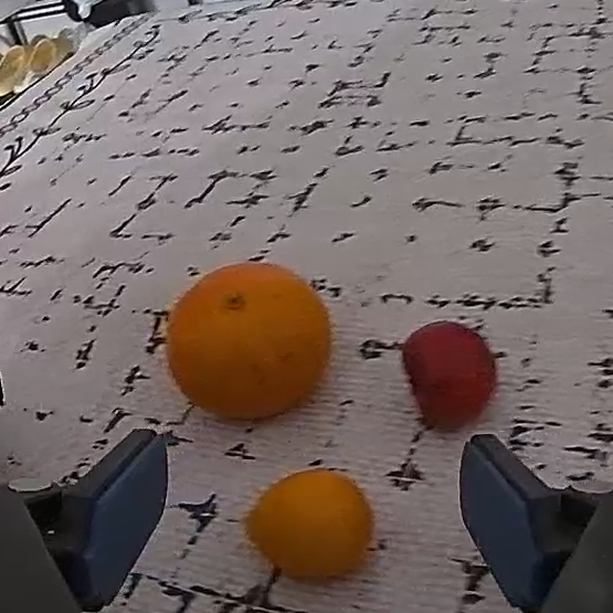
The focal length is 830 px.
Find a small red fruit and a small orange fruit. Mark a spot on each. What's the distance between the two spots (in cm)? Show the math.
Small red fruit: at (450, 367), depth ≈ 19.0 cm
Small orange fruit: at (308, 521), depth ≈ 16.4 cm
Difference in the image plane ≈ 4.4 cm
Depth difference = 19.0 - 16.4 = 2.6 cm
Total distance = √(difference in the image plane² + depth difference²) = √(4.4² + 2.6²) = 5.1 cm
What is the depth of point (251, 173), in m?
0.316
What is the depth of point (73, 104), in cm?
43.2
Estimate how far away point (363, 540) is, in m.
0.166
